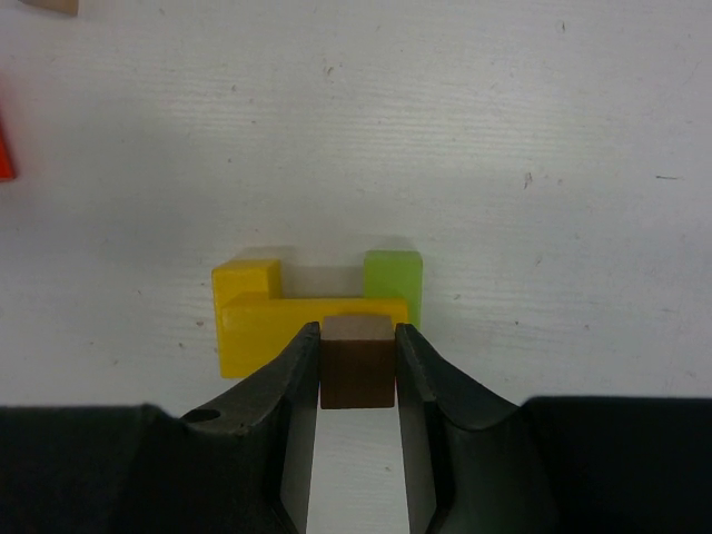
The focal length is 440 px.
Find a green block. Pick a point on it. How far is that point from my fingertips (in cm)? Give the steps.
Where the fingertips would meet: at (360, 326), depth ≈ 14.9 cm
Green block: at (392, 279), depth ≈ 18.1 cm
Ahead = object depth − fingertip depth = 18.1 − 14.9 = 3.2 cm
Right of the fingertips ≈ 1.3 cm
Down from the fingertips ≈ -1.6 cm
Distance = √(ahead² + right² + down²) = √(3.2² + 1.3² + (-1.6)²) = 3.8 cm
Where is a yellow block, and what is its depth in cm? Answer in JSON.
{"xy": [279, 323], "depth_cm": 17.7}
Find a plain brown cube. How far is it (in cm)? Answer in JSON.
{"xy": [358, 368], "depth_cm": 13.5}
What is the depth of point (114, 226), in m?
0.195
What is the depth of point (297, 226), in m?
0.201
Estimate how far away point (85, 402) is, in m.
0.215
